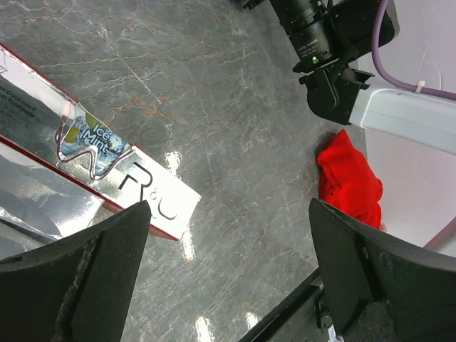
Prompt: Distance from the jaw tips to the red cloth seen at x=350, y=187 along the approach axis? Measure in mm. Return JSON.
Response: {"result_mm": 226}

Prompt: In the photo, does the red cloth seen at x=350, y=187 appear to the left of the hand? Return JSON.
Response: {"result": false}

